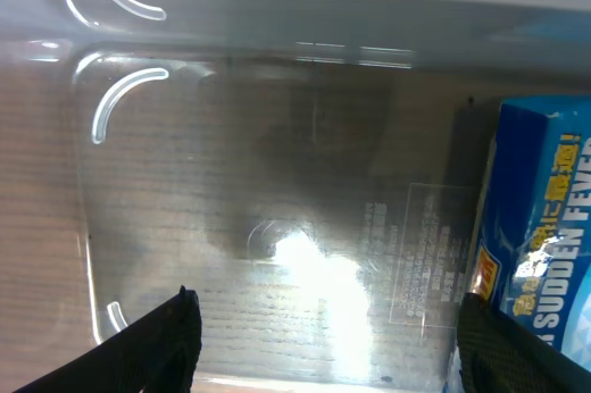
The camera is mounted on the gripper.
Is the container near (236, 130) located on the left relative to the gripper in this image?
Yes.

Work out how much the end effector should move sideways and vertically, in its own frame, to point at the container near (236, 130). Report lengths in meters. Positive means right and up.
[-0.027, 0.041]

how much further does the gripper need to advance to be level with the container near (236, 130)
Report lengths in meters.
0.034

